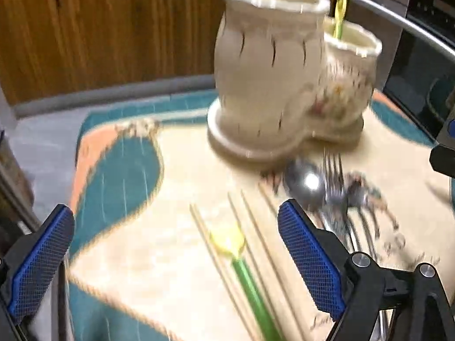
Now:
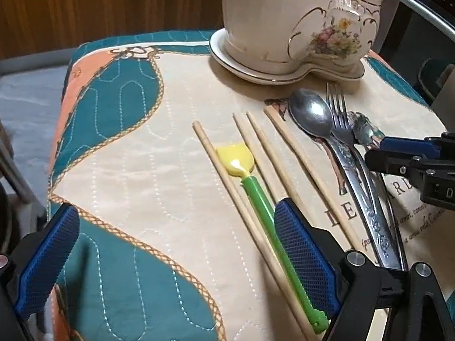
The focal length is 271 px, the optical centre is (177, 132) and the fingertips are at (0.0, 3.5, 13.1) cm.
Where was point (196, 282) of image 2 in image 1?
out of view
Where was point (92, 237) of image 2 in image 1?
[103, 311]
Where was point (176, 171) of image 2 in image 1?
[173, 254]
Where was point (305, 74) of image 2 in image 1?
[300, 141]
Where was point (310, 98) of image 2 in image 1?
[305, 170]
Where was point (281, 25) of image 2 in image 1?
[271, 105]
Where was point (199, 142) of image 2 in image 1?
[195, 225]
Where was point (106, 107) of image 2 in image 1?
[111, 191]
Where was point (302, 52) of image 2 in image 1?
[295, 124]
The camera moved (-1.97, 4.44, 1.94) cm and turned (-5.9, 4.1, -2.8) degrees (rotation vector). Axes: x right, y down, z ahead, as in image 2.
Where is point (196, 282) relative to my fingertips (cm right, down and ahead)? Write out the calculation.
Match in image 1: out of view, so can't triangulate
Depth by eye ≈ 12.4 cm
Right of the camera ≈ 1.0 cm
Down from the camera ≈ 7.7 cm
Offset = (right, down, depth) - fingertips = (1.0, 7.7, 12.4) - (0.0, 3.5, 13.1) = (1.0, 4.2, -0.7) cm
Between the fingers? no
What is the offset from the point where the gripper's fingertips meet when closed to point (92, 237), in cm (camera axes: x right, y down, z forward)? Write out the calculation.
Match in image 1: (103, 311)
Lens distortion: too large to triangulate
Depth by eye ≈ 13.4 cm
Right of the camera ≈ -4.6 cm
Down from the camera ≈ 5.7 cm
Offset = (right, down, depth) - fingertips = (-4.6, 5.7, 13.4) - (0.0, 3.5, 13.1) = (-4.6, 2.2, 0.3) cm
Between the fingers? no
